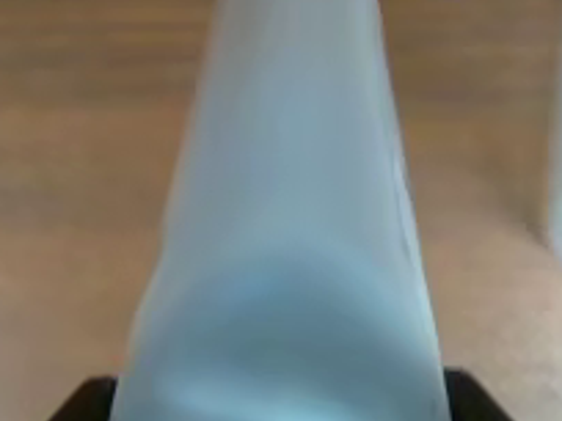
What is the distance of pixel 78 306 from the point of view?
1.101 ft

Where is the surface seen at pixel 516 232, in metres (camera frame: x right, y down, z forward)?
(0.087, 0.007, 0.333)

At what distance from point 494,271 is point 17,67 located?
0.615ft

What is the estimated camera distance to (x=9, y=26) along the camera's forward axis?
0.299 meters

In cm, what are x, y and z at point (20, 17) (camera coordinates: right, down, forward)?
(-8.8, -6.6, 29.9)

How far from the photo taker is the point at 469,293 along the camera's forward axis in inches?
13.42

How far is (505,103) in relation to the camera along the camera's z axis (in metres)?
0.316

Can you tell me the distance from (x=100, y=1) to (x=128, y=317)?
0.117m

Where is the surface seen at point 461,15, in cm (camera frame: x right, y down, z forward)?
(6.3, -6.8, 30.5)

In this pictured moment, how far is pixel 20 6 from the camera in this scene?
11.70 inches

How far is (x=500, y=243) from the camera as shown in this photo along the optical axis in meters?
0.334

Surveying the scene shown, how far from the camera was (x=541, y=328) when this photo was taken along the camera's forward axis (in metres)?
0.347

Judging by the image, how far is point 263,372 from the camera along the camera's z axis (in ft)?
0.255

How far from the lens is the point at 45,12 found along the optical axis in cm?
29.8
